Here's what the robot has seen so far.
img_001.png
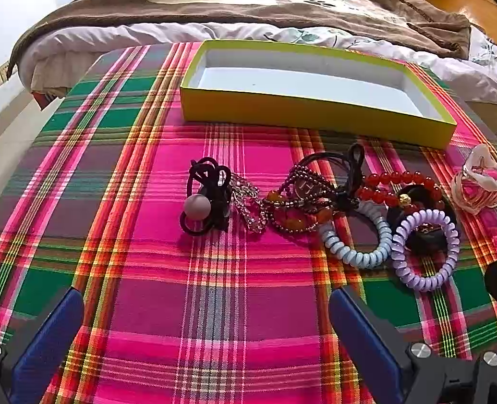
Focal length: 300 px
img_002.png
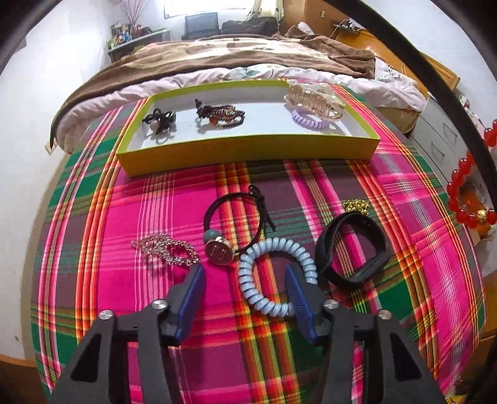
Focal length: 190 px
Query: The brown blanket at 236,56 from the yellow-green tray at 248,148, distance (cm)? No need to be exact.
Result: Roughly 78cm.
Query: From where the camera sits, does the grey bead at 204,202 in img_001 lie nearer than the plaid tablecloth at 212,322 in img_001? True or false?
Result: false
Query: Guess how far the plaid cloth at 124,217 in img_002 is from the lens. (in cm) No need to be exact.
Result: That's 15cm.
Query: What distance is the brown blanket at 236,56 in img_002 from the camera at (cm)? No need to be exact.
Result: Roughly 61cm from the viewpoint.
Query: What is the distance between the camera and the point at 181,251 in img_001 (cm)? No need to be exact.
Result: I'd say 17cm.
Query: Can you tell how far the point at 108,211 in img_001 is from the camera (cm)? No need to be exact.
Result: 19cm from the camera.
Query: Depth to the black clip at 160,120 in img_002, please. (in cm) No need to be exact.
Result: About 20cm from the camera.
